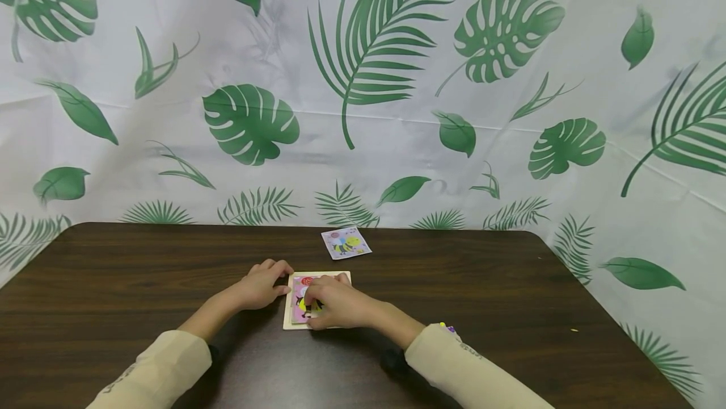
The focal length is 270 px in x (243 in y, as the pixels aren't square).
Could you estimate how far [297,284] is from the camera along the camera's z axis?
467 millimetres

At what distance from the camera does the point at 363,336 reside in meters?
0.409

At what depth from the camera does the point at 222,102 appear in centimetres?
41.3

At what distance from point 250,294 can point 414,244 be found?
0.365 m

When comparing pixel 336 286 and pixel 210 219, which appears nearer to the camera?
pixel 336 286

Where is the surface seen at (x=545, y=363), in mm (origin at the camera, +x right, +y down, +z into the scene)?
(281, 266, 410)

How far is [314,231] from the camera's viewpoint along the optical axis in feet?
1.919

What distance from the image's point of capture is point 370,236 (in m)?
0.601

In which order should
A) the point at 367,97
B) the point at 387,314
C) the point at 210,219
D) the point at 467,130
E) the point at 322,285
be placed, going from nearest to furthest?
the point at 387,314, the point at 322,285, the point at 367,97, the point at 467,130, the point at 210,219

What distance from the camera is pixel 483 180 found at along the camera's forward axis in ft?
1.866

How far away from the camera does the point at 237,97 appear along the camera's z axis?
40.9 cm

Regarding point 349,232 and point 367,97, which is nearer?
point 367,97

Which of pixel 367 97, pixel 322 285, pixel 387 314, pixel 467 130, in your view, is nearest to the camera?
pixel 387 314

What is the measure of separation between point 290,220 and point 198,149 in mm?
222

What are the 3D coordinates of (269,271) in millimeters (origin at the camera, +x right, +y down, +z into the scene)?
(-140, 114, 421)

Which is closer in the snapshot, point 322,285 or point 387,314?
point 387,314

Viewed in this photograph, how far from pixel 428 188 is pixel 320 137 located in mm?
253

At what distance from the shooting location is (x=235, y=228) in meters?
0.571

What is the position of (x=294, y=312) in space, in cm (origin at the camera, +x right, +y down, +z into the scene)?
(-10.2, 18.5, 42.3)

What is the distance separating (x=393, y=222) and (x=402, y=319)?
0.298 metres

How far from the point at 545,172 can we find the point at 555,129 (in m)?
0.107

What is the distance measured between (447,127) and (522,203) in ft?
1.047

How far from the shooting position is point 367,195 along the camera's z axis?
1.844ft
